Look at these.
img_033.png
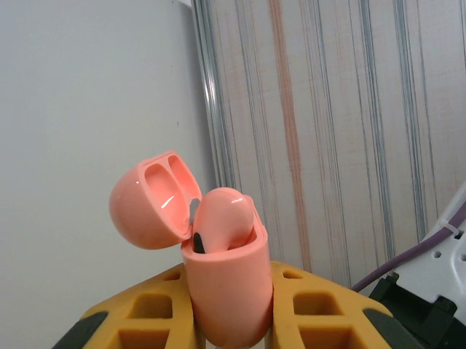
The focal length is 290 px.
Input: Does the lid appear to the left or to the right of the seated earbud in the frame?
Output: left
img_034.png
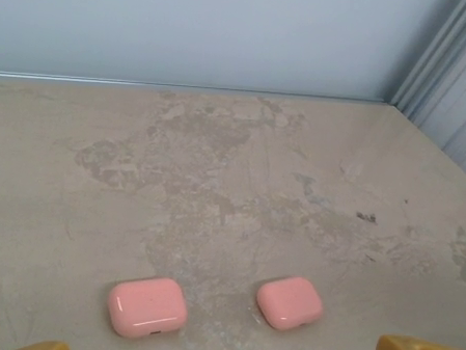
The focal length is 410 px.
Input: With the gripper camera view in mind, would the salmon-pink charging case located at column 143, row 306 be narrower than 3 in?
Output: Yes
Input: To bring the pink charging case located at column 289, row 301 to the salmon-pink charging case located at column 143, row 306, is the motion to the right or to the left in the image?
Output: left
